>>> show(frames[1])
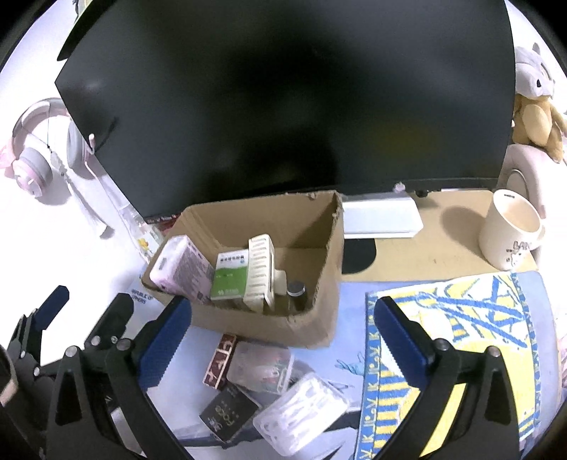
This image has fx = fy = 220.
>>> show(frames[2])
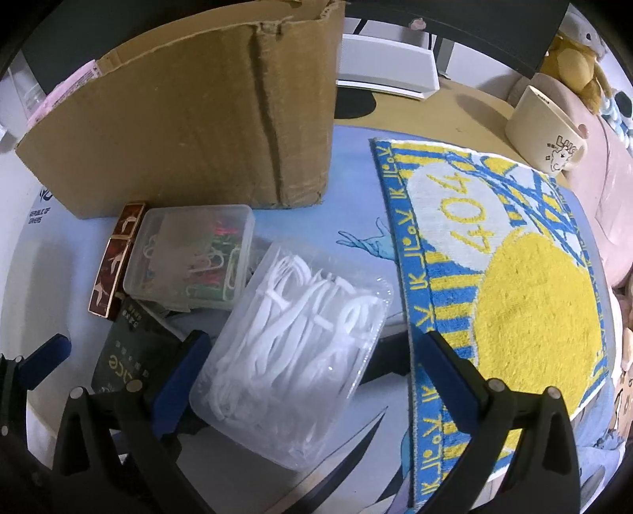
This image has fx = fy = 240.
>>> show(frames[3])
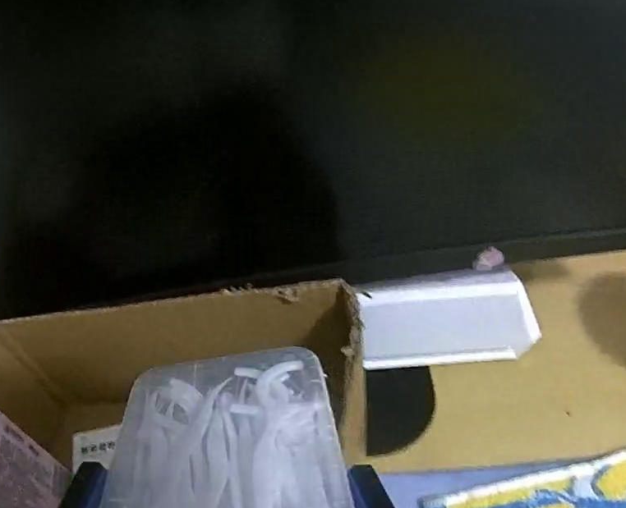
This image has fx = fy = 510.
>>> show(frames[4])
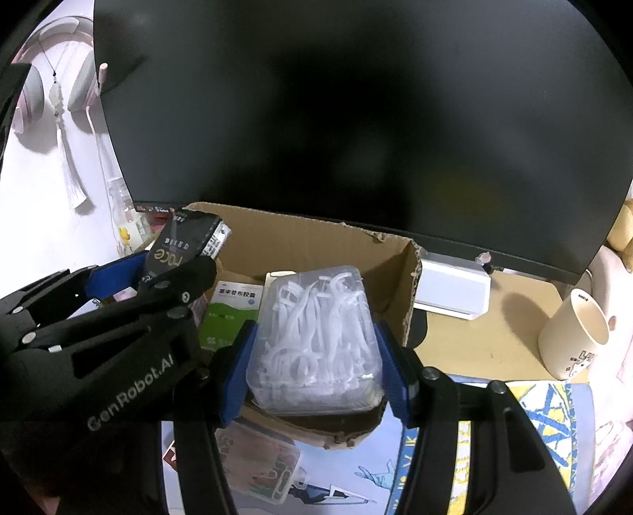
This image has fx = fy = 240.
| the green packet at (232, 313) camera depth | 197 millimetres. |
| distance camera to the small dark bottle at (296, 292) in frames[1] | 193 millimetres. |
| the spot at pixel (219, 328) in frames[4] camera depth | 184 millimetres. |
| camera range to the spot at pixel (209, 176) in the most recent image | 215 millimetres. |
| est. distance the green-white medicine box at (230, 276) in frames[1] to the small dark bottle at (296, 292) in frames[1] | 108 millimetres. |
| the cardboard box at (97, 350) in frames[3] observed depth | 284 millimetres. |
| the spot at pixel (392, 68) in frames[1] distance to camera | 137 millimetres. |
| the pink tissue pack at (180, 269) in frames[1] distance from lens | 226 millimetres. |
